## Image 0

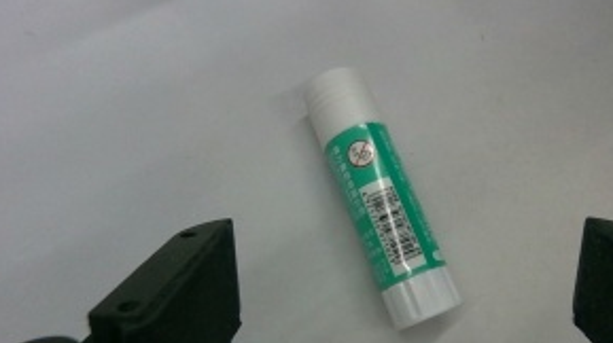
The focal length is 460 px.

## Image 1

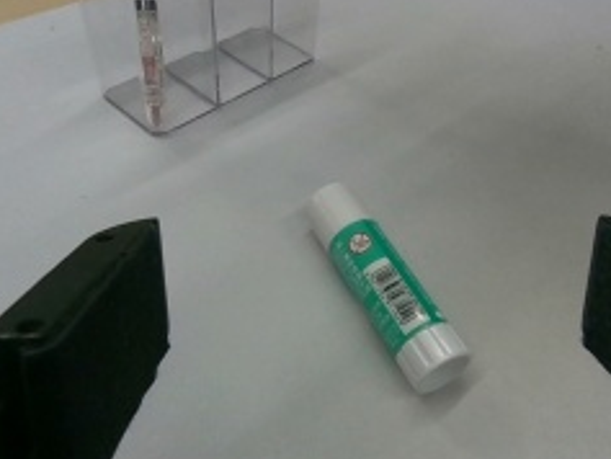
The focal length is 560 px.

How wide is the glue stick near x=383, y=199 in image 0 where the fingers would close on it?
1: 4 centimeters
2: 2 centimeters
2
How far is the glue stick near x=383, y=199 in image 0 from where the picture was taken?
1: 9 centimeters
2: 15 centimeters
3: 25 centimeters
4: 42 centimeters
2
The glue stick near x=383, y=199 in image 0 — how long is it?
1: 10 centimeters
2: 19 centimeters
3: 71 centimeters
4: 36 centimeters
1
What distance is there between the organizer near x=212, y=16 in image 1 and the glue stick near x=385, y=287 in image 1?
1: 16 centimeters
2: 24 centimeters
1
